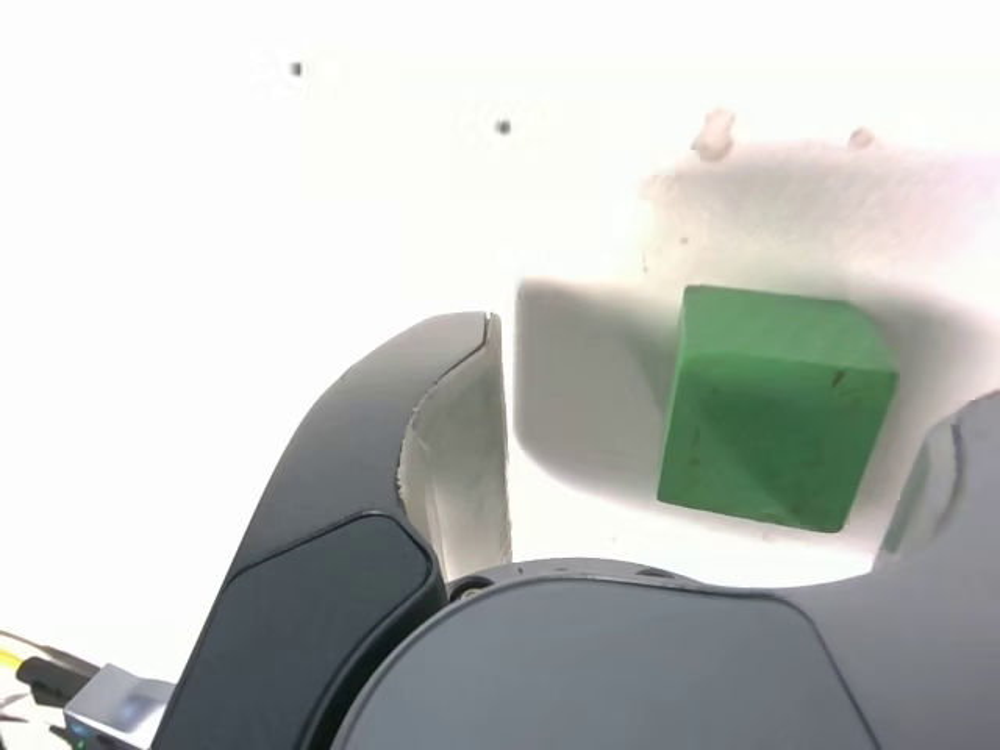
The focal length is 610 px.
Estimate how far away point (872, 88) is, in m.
0.13
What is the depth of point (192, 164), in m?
0.18
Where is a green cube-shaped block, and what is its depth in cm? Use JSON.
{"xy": [783, 378], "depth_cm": 12.1}
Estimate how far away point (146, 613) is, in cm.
30.3
